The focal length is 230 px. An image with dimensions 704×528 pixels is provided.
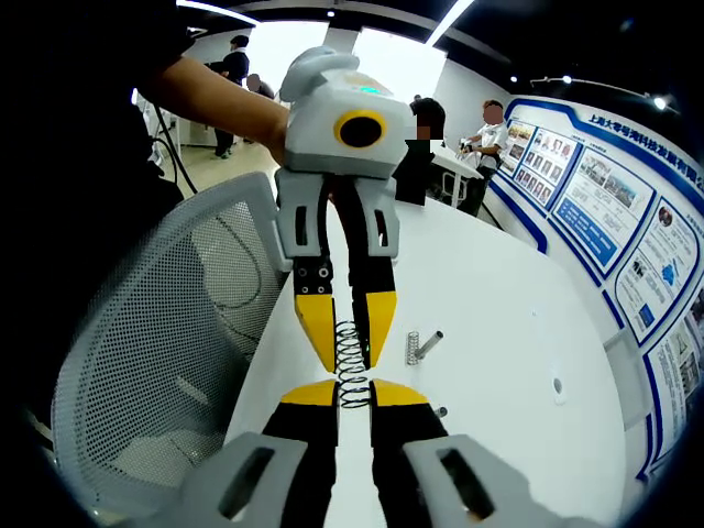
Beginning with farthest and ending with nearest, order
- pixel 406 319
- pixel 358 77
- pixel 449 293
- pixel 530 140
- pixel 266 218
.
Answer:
pixel 530 140
pixel 449 293
pixel 406 319
pixel 266 218
pixel 358 77

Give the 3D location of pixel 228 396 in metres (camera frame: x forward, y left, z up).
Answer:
(0.278, 0.194, -0.189)

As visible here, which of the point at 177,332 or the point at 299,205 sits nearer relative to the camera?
the point at 299,205

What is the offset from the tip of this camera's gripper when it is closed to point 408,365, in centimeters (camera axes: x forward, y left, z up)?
(17.3, -6.9, -6.8)

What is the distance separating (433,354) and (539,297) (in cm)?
50.6

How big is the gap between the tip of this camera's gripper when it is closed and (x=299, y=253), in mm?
81

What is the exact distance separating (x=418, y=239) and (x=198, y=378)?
21.04 inches

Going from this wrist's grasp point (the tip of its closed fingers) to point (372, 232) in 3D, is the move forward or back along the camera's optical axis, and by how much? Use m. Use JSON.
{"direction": "forward", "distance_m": 0.019}

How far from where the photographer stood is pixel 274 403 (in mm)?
217

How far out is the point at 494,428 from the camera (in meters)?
0.243

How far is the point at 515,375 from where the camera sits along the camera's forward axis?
0.324 metres

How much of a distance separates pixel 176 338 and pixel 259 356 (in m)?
0.106

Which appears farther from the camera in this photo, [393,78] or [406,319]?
[393,78]

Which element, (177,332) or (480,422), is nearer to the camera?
(177,332)

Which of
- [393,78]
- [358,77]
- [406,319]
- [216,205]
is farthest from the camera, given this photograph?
[393,78]

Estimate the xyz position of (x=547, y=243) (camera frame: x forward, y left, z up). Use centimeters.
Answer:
(205.8, -227.4, 34.0)

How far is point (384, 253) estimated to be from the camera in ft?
0.474

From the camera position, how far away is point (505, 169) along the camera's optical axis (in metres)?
3.074

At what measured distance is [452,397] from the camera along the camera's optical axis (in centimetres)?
27.4

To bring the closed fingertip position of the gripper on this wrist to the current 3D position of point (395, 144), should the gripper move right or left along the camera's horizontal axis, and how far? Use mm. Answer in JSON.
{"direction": "right", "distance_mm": 20}

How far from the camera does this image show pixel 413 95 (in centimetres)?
329.0

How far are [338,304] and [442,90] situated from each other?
470.8 cm

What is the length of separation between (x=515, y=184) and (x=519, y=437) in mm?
3763

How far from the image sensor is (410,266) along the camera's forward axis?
0.464 metres

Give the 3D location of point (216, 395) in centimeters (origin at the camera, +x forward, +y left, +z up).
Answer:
(25.2, 19.8, -17.4)

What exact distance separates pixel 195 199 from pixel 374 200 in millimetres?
210

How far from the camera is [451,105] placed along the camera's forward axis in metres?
3.269
